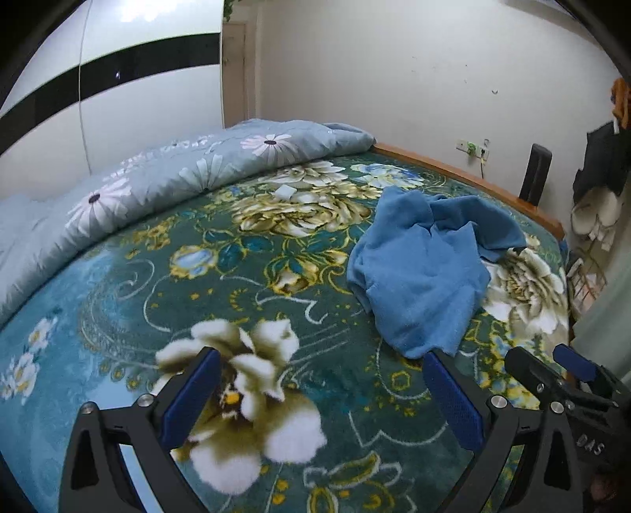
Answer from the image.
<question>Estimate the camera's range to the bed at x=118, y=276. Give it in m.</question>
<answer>0.273 m</answer>
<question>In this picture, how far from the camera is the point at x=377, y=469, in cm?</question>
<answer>12.6 cm</answer>
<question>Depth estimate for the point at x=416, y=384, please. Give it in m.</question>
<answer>0.175 m</answer>
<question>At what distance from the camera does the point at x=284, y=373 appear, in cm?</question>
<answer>18.5 cm</answer>
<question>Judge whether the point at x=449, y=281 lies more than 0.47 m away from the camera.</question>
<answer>no</answer>
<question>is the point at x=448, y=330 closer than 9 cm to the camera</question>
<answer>no</answer>
